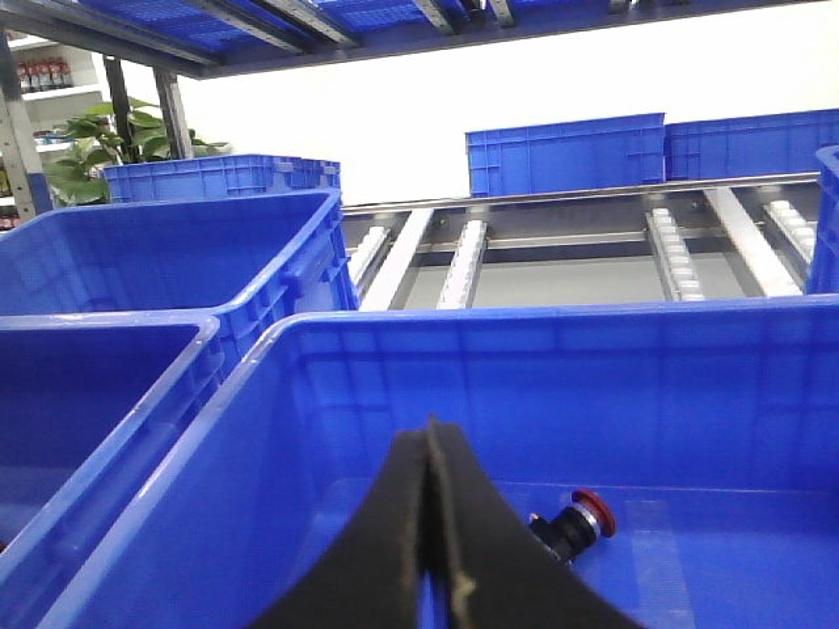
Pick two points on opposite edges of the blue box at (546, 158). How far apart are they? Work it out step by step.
Real span ≈ 41.4 cm
Endpoints: (470, 166), (662, 147)
Span in pixels = √((662 - 470)² + (166 - 147)²) = 193 px
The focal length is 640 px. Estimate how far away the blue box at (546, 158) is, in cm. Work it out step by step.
Depth = focal length × real span / span in pixels = 640 × 41.4 / 193 = 137.3 cm
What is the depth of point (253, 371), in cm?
44.3
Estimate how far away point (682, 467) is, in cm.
49.2
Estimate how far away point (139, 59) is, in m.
1.846
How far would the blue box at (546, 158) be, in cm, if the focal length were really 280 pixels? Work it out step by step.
Depth = focal length × real span / span in pixels = 280 × 41.4 / 193 = 60.1 cm
